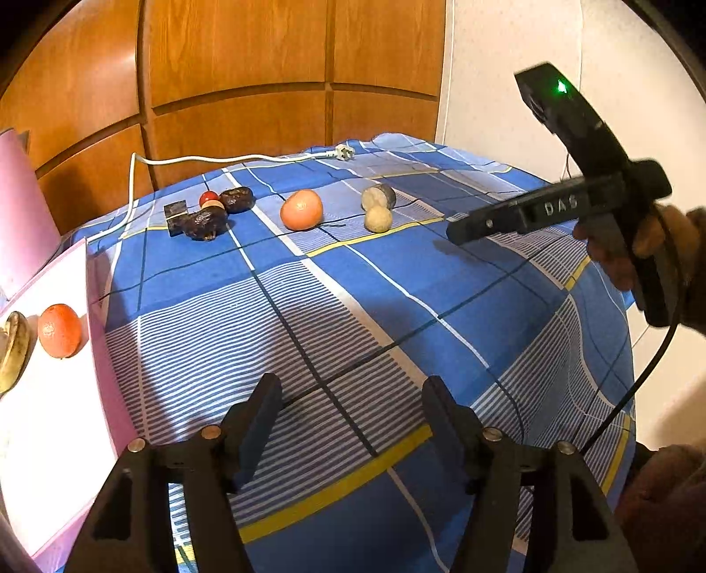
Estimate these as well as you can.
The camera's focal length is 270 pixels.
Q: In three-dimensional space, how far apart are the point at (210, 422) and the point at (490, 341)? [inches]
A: Roughly 6.2 in in a straight line.
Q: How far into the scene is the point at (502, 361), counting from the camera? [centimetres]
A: 13.8 cm.
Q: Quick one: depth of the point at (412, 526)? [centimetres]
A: That's 7.8 cm.
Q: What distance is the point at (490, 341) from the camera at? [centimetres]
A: The camera is 14.7 cm from the point at (490, 341).
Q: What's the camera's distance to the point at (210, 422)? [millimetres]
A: It's roughly 104 mm from the lens.
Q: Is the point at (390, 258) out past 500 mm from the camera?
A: No.
